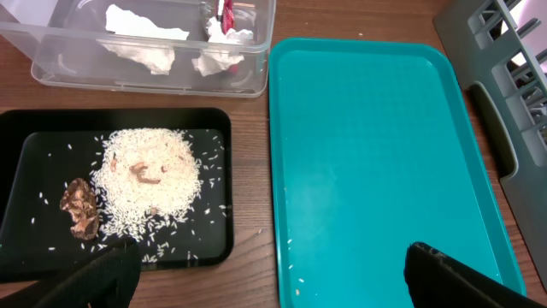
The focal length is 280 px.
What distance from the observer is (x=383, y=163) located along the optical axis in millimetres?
390

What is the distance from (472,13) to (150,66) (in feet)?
1.608

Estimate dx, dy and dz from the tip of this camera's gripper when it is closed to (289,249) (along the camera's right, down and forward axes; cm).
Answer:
(1.8, 8.0, 23.8)

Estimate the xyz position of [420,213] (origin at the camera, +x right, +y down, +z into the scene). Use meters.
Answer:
(0.194, 0.078, 0.369)

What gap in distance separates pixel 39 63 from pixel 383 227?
0.485 meters

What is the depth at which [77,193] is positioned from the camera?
0.990 ft

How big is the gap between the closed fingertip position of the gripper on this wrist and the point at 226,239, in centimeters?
24.9

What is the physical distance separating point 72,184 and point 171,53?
0.604ft

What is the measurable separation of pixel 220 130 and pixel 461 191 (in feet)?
1.144

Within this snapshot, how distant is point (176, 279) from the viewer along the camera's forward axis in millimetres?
309

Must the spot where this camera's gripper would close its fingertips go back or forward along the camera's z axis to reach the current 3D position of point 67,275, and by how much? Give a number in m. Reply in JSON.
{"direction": "back", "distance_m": 0.030}

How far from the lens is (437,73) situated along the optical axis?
46.3cm

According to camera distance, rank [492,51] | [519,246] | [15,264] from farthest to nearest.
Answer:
[492,51] → [519,246] → [15,264]

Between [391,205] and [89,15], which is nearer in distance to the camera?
[391,205]

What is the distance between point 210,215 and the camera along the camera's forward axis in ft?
1.102

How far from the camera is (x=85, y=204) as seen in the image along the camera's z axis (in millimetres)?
301

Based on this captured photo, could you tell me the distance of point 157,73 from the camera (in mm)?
359

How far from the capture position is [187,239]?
12.71 inches

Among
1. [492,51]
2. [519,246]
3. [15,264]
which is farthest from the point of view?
[492,51]

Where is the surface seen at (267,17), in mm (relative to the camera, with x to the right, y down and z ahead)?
(-8, -165, 331)

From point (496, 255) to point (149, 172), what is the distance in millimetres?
456

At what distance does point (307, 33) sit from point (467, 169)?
32.4 centimetres

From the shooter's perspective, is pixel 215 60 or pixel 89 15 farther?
pixel 89 15

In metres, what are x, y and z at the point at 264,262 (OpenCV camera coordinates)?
(-0.012, 0.127, 0.328)

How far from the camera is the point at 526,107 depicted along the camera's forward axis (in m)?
0.375

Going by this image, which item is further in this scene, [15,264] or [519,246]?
[519,246]

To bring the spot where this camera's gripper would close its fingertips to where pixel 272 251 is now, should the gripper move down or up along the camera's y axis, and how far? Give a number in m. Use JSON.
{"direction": "down", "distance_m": 0.083}
